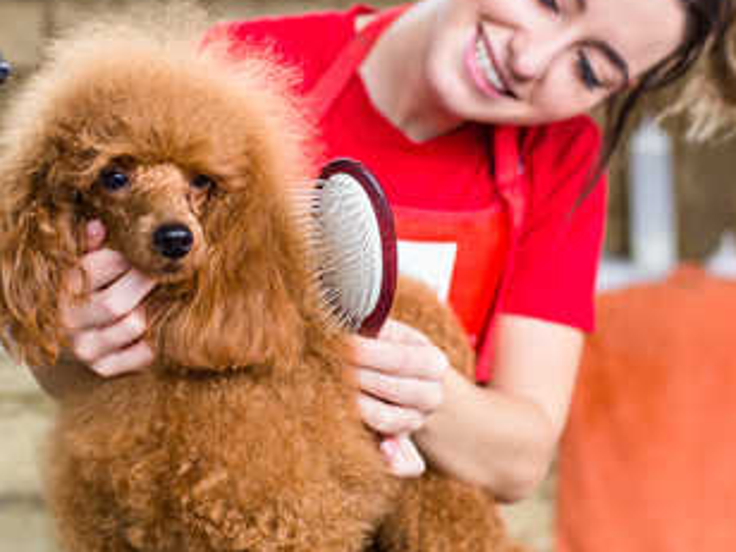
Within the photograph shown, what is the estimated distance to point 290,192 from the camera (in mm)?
860

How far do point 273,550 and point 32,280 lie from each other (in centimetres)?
23

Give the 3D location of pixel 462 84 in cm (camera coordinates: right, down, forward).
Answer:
(8, -16, 109)

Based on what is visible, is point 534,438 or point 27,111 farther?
point 534,438

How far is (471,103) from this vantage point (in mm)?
1102

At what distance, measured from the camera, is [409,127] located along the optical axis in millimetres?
1213

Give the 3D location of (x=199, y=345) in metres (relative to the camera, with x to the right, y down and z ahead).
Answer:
(-0.10, 0.04, 0.83)

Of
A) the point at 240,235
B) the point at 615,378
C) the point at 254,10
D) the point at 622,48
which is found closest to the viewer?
the point at 240,235

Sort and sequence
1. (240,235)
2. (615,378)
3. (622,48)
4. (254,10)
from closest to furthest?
(240,235), (622,48), (615,378), (254,10)

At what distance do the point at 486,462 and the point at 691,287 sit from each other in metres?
1.38

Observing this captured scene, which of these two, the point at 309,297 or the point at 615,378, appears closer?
the point at 309,297

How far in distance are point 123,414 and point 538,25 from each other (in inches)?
18.3

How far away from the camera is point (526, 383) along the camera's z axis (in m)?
1.22

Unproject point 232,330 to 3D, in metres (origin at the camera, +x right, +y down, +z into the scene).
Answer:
(-0.08, 0.03, 0.82)

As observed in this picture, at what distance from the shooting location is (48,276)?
2.73ft

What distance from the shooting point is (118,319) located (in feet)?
2.77

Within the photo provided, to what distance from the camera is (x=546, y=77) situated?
108 cm

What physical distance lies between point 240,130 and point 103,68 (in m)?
0.10

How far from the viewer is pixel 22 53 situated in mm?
2672

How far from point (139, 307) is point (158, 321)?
0.06 feet

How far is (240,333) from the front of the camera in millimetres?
825

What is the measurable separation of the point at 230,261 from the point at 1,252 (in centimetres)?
14

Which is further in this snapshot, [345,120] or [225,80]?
[345,120]
